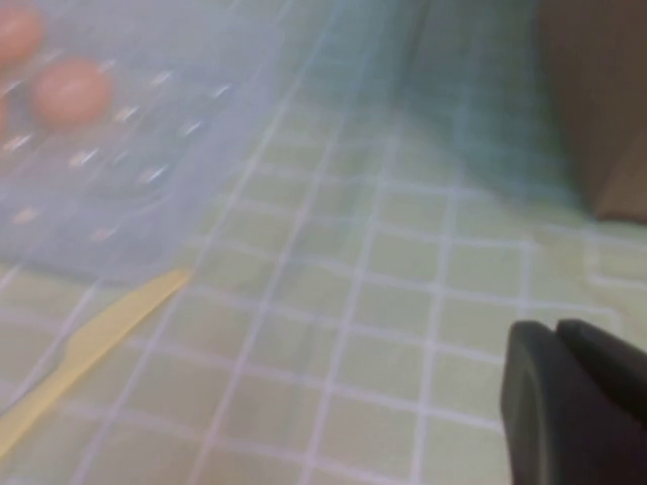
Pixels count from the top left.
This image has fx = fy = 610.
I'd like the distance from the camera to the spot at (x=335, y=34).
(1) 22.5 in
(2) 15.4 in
(1) 22.5 in
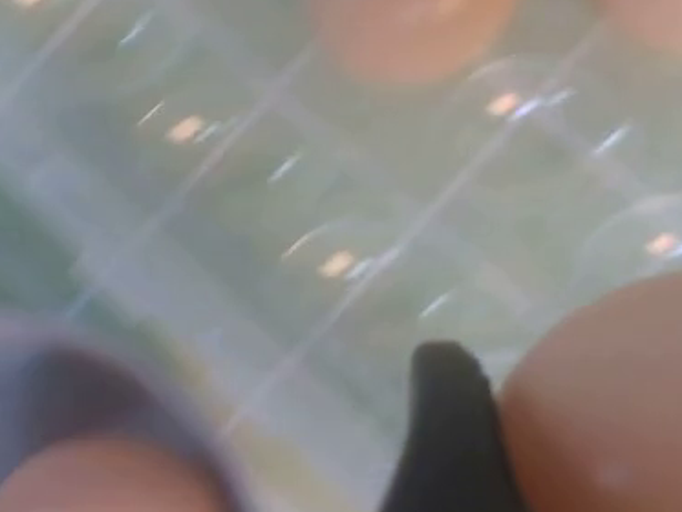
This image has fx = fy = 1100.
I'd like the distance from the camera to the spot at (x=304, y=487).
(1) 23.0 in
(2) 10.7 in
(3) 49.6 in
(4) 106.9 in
(2) 10.7 in
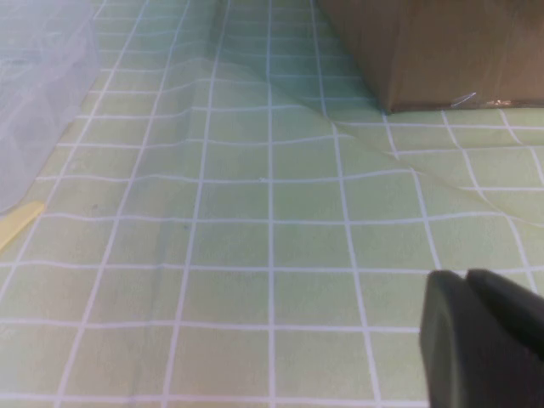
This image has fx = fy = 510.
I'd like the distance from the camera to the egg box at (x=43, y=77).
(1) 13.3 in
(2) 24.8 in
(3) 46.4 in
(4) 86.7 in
(1) 13.3 in
